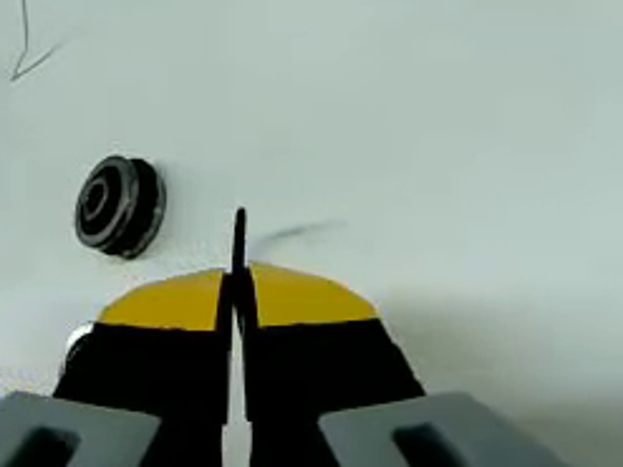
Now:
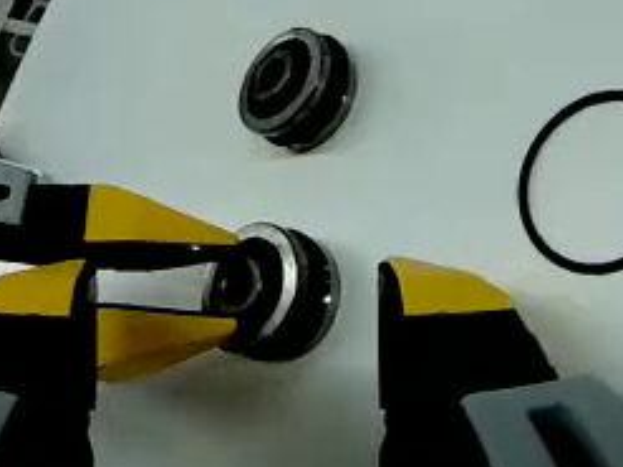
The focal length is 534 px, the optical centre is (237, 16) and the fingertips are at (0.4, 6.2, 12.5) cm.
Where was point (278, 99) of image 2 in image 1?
[101, 219]
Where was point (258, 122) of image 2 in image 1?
[88, 238]
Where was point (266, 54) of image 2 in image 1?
[91, 179]
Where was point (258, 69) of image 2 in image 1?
[86, 193]
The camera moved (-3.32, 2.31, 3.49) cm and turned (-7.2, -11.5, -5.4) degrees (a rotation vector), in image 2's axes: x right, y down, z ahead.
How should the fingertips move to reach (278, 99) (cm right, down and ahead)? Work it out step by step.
Match in image 1: (101, 219)
Lens distortion: too large to triangulate
Depth ≈ 17.8 cm
Right of the camera = (x − centre x) × depth / focal length = (278 − 237) × 17.8 / 534 = 1.4 cm
Down from the camera = (y − centre y) × depth / focal length = (99 − 16) × 17.8 / 534 = 2.8 cm
Offset = (right, down, depth) − fingertips = (1.4, 2.8, 17.8) − (0.4, 6.2, 12.5) = (1.0, -3.4, 5.3) cm
Between the fingers? no
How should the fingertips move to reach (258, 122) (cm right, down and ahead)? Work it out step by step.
Match in image 1: (88, 238)
Lens distortion: too large to triangulate
Depth ≈ 18.1 cm
Right of the camera = (x − centre x) × depth / focal length = (258 − 237) × 18.1 / 534 = 0.7 cm
Down from the camera = (y − centre y) × depth / focal length = (122 − 16) × 18.1 / 534 = 3.6 cm
Offset = (right, down, depth) − fingertips = (0.7, 3.6, 18.1) − (0.4, 6.2, 12.5) = (0.3, -2.6, 5.6) cm
Between the fingers? no
